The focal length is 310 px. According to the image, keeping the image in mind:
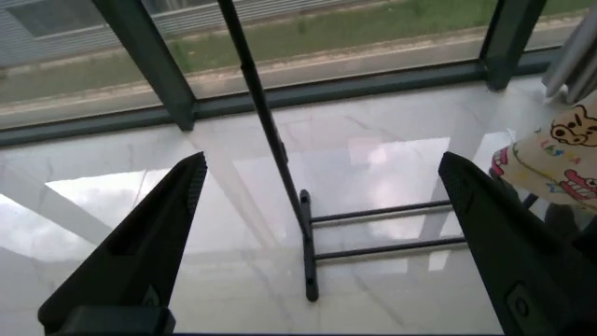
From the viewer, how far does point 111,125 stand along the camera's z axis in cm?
129.8

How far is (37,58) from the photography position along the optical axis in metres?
1.129

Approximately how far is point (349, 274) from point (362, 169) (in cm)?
37.3

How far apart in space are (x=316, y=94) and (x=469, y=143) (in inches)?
23.72

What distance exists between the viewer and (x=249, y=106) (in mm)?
1298

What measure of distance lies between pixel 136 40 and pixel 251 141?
20.24 inches

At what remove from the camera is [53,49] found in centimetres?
110.8

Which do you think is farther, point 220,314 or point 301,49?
point 301,49

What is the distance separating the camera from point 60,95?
1259mm

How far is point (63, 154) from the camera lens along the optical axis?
4.255 ft

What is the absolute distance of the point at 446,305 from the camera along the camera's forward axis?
81.7cm

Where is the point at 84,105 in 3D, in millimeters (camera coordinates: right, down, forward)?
(-908, -263, 1291)

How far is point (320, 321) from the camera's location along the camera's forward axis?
82.2 centimetres

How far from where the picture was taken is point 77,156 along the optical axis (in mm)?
1280

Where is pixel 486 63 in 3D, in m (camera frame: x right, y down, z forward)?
(0.750, -0.409, 1.213)

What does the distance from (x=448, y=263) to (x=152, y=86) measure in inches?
45.23

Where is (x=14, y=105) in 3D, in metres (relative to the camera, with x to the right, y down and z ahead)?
(-1.191, -0.255, 1.276)

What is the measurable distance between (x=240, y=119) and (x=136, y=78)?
441 mm

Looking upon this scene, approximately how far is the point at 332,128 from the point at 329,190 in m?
0.282
